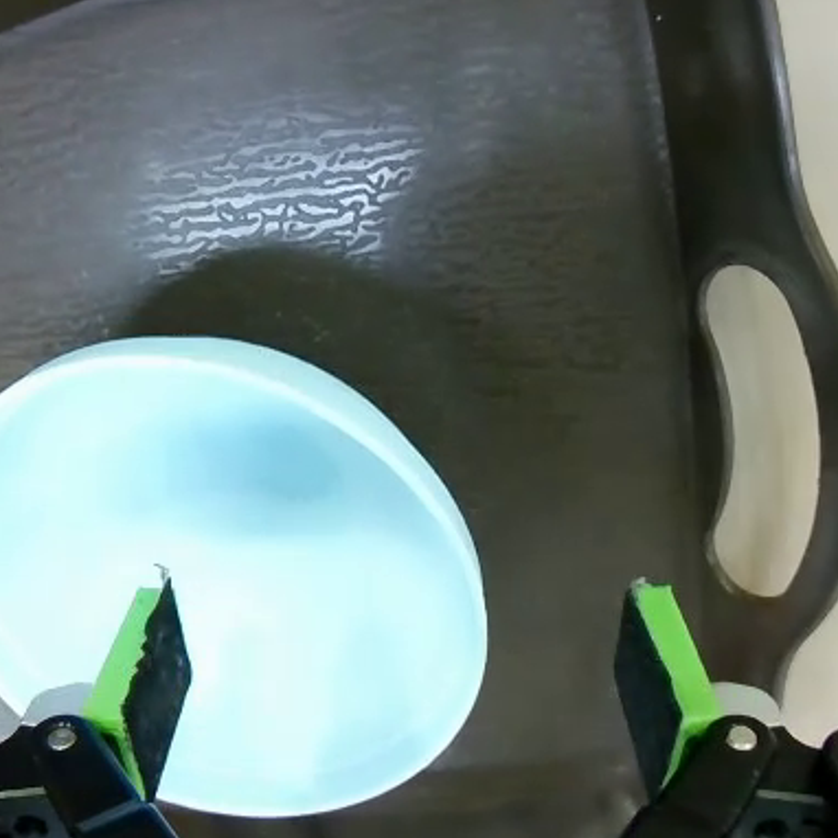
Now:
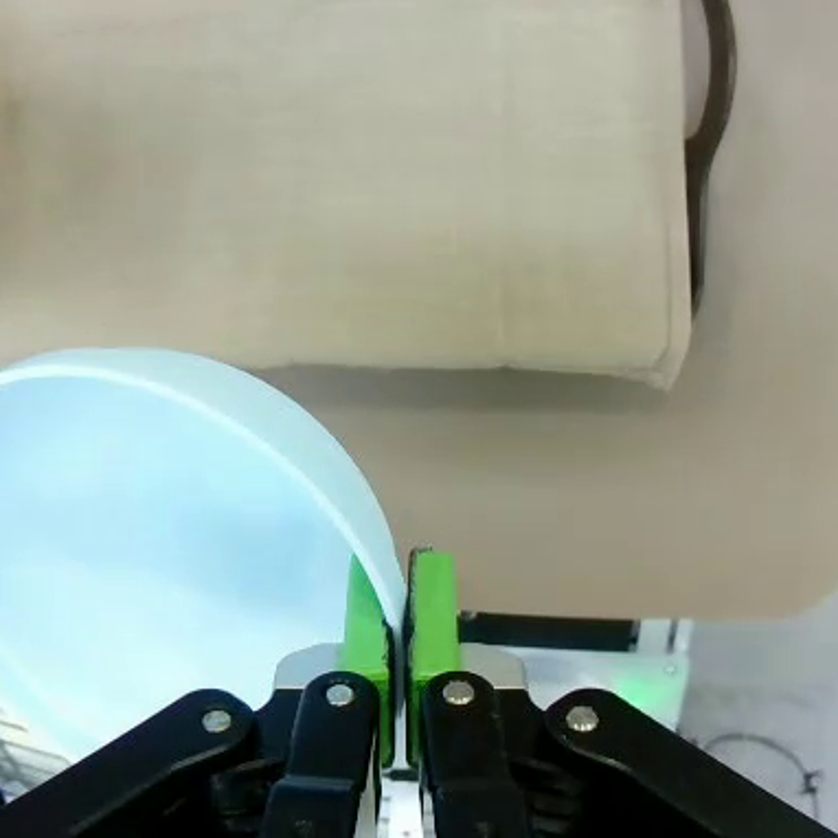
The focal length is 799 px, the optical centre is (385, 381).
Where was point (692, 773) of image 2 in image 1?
on the gripper
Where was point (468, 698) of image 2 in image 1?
on the gripper
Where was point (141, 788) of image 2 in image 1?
on the gripper
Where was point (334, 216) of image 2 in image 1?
hidden
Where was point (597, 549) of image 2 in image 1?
out of view
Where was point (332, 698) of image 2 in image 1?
on the gripper
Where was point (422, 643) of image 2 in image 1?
on the gripper
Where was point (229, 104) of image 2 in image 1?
out of view
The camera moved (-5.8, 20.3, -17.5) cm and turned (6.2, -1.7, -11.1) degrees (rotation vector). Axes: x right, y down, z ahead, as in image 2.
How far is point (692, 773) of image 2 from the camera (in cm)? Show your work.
Match in image 1: it moves with the camera, so can't triangulate
Estimated depth ≈ 8.9 cm
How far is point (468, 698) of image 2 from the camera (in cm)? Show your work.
Match in image 1: it moves with the camera, so can't triangulate
Estimated depth ≈ 10.3 cm
